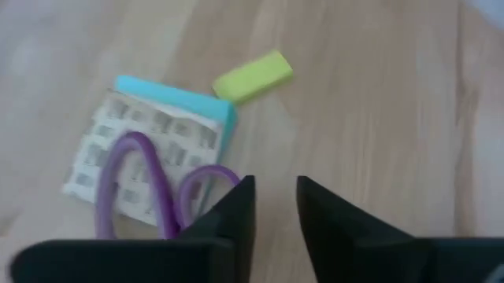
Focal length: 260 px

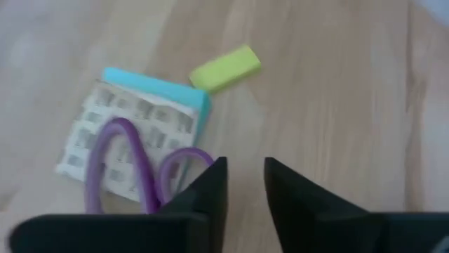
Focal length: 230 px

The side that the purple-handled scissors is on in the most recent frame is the left.
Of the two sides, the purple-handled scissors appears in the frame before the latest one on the left.
